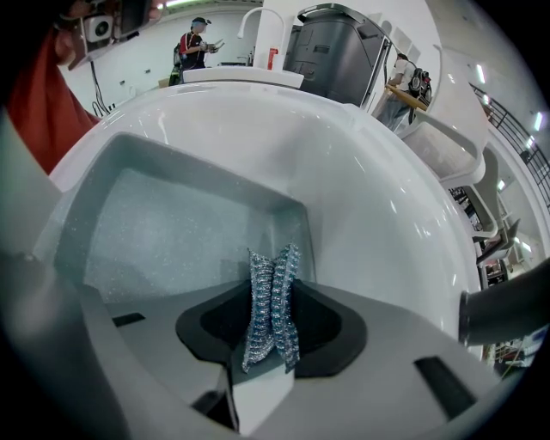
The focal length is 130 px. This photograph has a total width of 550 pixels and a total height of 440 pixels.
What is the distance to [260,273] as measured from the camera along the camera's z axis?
0.308ft

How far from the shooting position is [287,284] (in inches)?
3.54

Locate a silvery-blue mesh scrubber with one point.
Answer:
(273, 303)

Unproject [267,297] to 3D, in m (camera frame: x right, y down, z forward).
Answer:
(-0.006, 0.057, 0.085)

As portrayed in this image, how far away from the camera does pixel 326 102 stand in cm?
16.8

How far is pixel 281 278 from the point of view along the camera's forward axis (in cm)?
9.2

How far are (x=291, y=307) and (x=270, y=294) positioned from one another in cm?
1.8

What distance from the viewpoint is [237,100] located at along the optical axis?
12.4 cm

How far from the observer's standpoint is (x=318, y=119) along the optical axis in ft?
0.448

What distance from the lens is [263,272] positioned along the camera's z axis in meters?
0.094

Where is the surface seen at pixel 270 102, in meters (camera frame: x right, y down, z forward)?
(-0.007, -0.146, 0.131)

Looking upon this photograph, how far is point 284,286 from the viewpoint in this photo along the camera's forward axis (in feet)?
0.291
